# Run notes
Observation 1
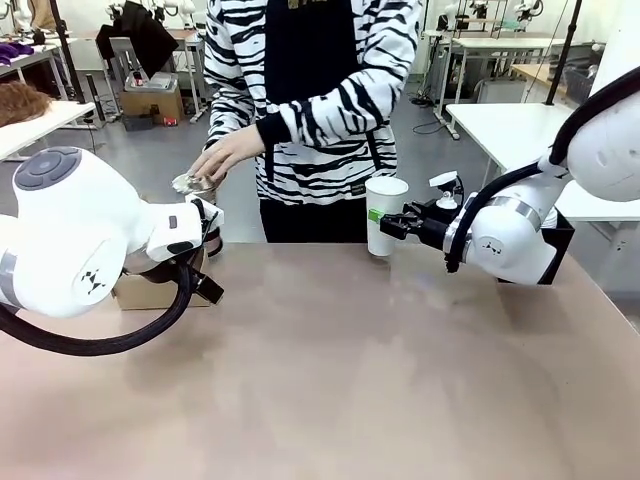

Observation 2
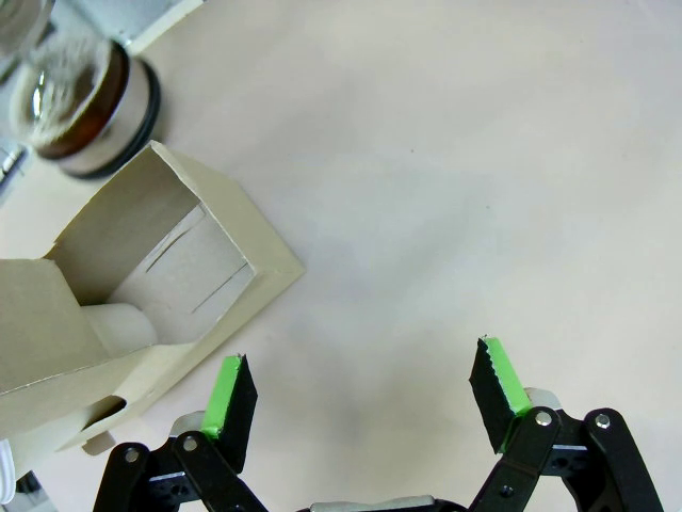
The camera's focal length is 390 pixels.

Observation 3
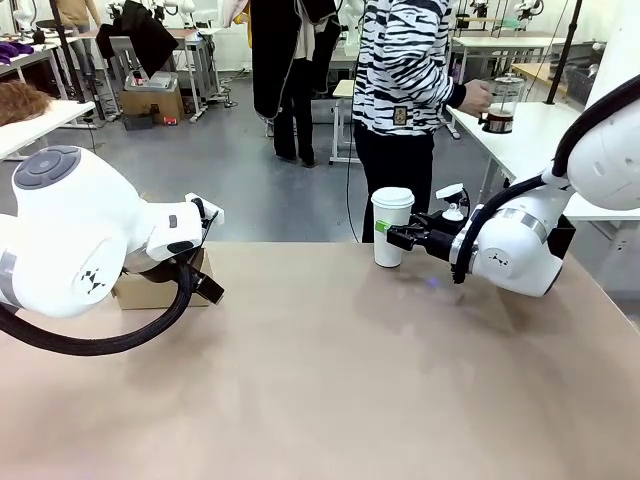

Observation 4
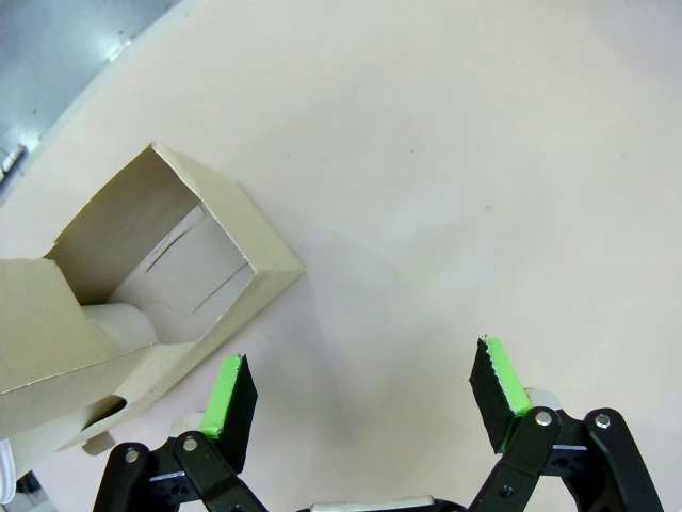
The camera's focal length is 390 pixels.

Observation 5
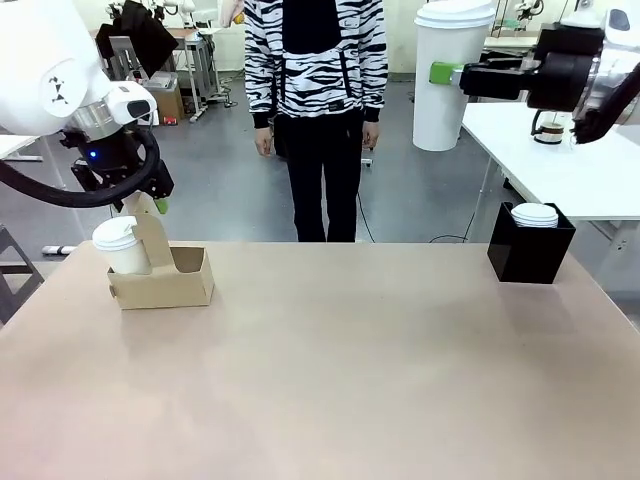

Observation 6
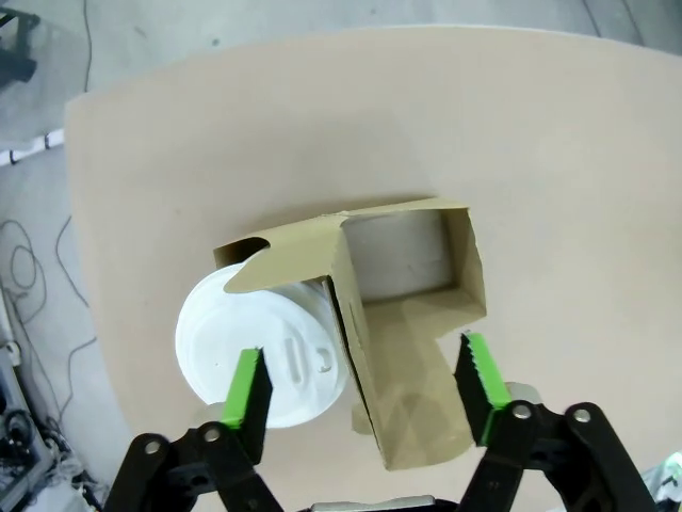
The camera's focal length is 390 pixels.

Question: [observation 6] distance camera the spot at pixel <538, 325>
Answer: about 36.0 centimeters

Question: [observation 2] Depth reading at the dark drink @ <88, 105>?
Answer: about 17.6 centimeters

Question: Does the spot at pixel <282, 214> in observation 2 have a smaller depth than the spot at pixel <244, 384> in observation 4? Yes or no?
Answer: no

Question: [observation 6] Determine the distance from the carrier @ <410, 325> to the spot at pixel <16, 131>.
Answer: about 183.1 centimeters

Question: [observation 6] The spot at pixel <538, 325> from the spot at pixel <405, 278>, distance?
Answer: about 15.3 centimeters

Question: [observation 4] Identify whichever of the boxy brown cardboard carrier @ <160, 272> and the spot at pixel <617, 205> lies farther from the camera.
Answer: the boxy brown cardboard carrier @ <160, 272>

